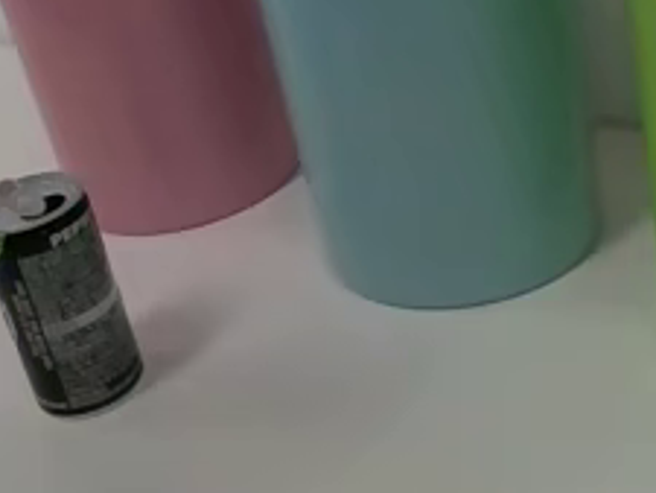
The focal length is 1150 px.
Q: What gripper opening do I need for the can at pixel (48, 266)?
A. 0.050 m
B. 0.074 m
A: A
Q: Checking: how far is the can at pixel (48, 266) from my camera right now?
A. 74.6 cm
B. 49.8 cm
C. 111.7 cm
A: B
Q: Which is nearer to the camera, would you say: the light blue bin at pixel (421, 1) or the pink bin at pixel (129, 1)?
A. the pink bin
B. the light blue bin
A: B
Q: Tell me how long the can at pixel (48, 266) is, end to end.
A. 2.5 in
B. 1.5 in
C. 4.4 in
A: C
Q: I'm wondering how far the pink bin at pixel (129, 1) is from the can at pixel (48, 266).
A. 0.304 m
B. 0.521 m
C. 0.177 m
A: C
